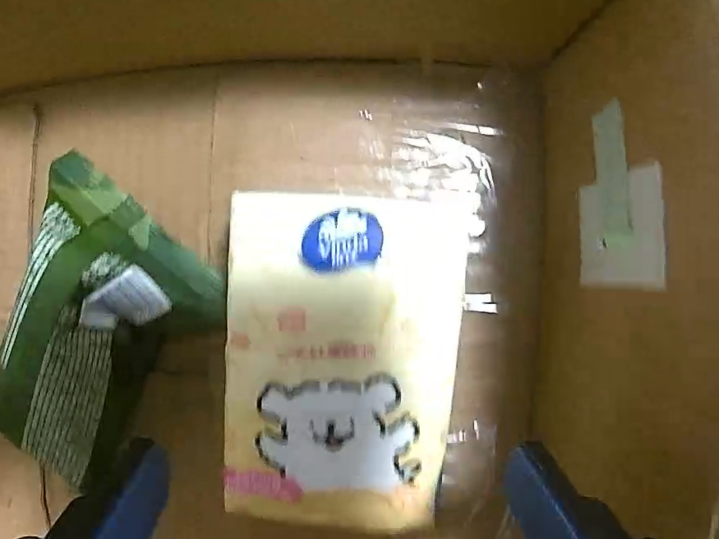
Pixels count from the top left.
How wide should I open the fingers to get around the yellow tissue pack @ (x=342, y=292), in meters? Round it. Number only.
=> 0.05
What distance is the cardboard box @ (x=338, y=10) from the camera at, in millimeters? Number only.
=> 109
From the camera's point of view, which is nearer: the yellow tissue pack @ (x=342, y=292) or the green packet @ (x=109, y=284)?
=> yellow tissue pack
